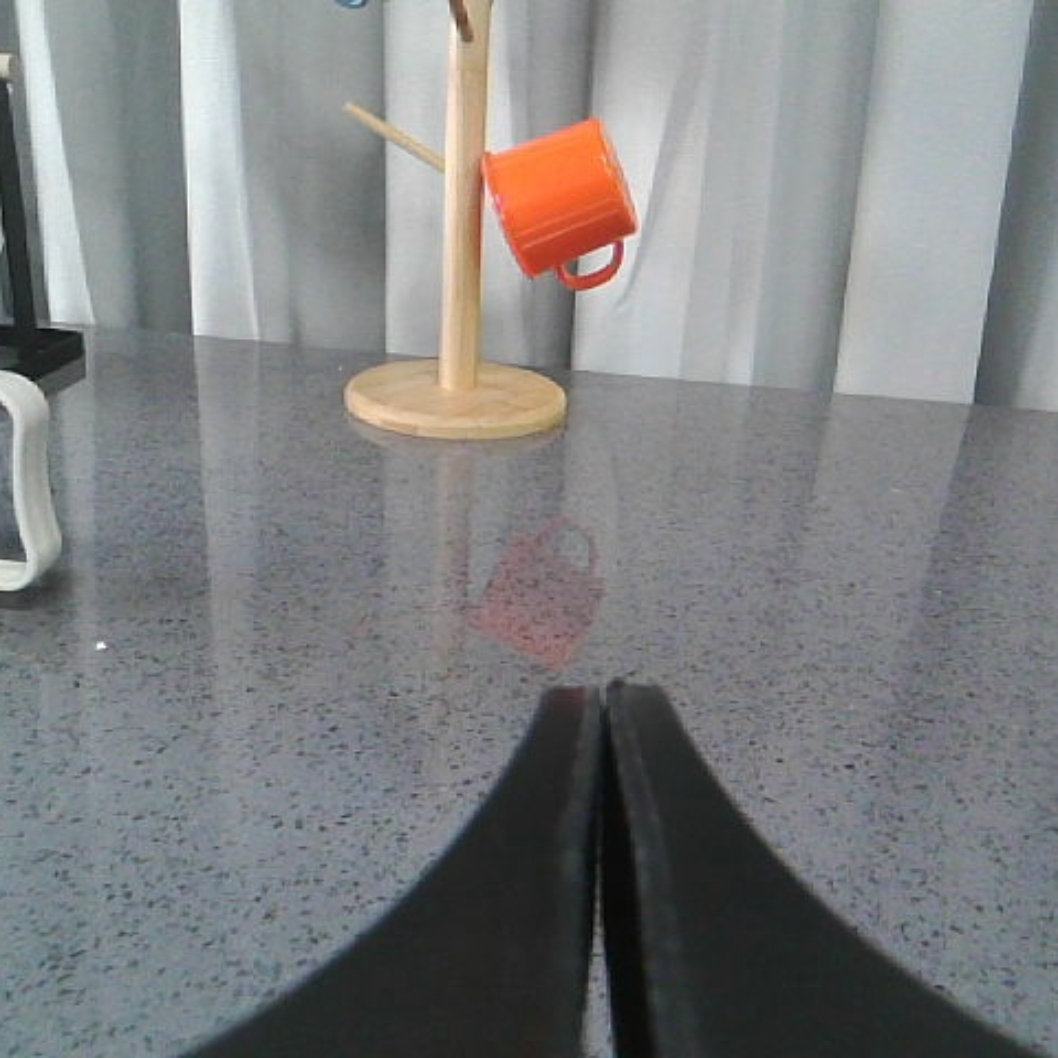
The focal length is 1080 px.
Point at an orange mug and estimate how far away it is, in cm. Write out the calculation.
Pixel: (558, 199)
Edge pixels: (504, 230), (628, 191)
Apparent span = √((628 - 504)² + (230 - 191)²) = 130 px
True span ≈ 7.0 cm
Distance from the camera = focal length × true span / apparent span = 1080 × 7.0 / 130 = 58.2 cm
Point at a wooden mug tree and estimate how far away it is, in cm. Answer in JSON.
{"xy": [457, 397], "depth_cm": 63.5}
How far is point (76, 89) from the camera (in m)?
0.718
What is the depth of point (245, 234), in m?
0.740
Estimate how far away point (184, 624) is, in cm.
39.0
